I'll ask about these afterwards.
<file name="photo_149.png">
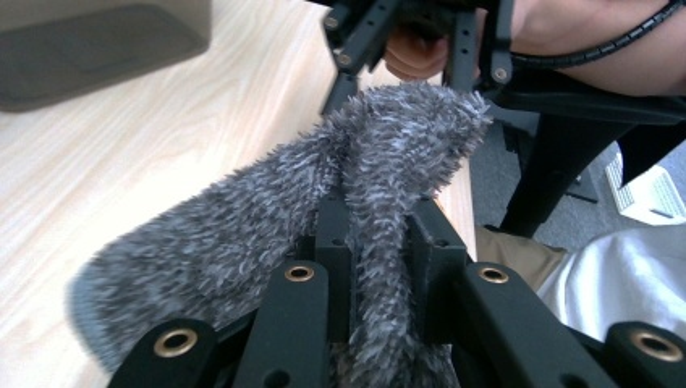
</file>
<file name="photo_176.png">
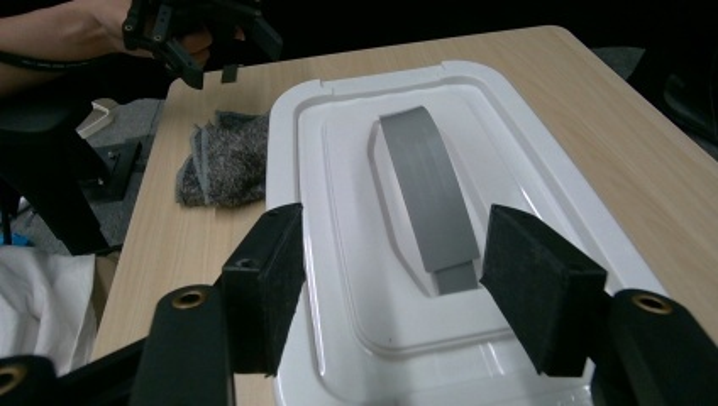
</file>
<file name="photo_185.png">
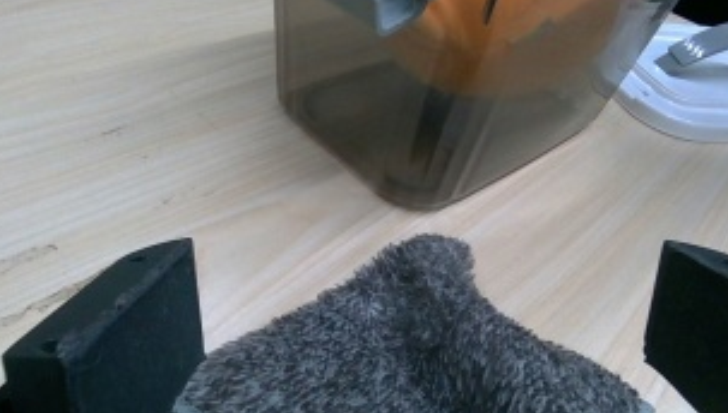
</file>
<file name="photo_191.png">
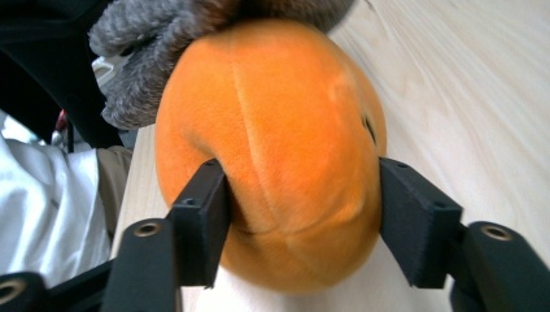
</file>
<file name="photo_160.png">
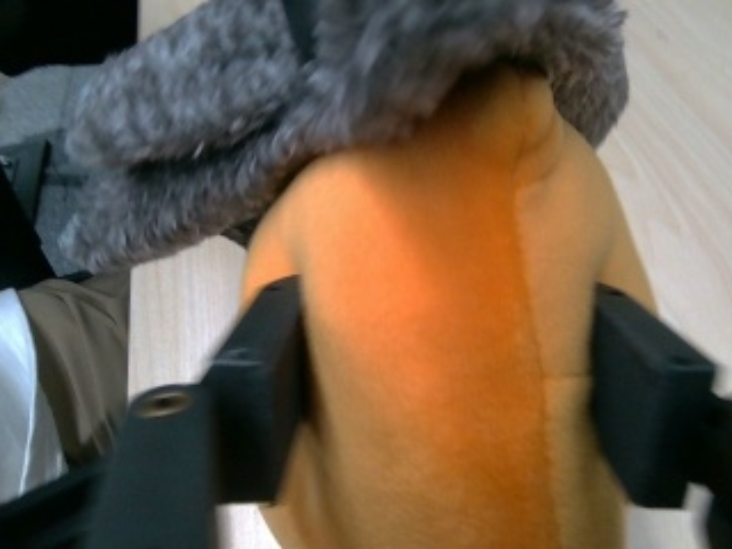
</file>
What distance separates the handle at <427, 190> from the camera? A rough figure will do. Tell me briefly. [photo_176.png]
Depth: 16 cm.
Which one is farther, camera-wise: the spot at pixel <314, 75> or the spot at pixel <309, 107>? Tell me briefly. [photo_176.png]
The spot at pixel <314, 75>, I'd say.
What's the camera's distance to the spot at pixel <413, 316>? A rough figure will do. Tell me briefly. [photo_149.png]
8 cm.
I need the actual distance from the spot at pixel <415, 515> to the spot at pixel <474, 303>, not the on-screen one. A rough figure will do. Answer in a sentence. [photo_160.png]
It's about 3 cm.
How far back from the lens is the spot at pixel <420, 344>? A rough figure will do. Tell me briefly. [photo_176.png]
Somewhere near 15 cm.
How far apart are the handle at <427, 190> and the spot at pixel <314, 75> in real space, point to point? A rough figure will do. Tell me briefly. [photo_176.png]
About 42 cm.
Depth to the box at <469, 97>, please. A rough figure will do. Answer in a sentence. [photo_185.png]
I'd estimate 21 cm.
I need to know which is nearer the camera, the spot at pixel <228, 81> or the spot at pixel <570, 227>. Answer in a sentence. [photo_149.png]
I'd say the spot at pixel <228, 81>.
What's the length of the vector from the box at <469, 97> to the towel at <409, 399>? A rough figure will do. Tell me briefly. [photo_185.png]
~12 cm
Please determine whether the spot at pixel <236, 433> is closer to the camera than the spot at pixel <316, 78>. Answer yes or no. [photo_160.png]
Yes
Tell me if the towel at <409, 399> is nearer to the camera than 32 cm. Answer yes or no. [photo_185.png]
Yes
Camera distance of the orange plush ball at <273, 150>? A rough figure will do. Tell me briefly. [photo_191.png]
Depth: 8 cm.
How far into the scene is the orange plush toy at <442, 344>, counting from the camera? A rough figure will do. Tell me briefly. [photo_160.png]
Looks like 8 cm.
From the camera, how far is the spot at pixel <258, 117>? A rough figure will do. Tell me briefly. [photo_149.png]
32 cm from the camera.
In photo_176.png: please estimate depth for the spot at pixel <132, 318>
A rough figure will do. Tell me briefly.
Somewhere near 30 cm.
